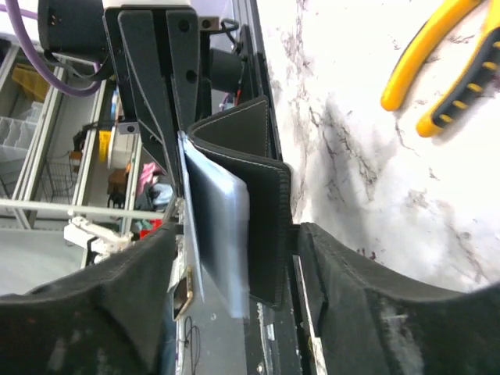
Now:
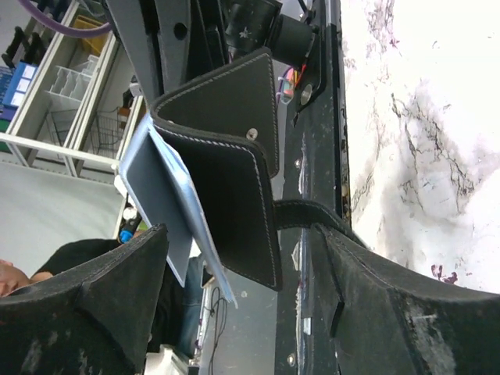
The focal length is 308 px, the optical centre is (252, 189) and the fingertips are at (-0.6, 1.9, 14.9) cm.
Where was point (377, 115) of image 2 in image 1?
[301, 127]
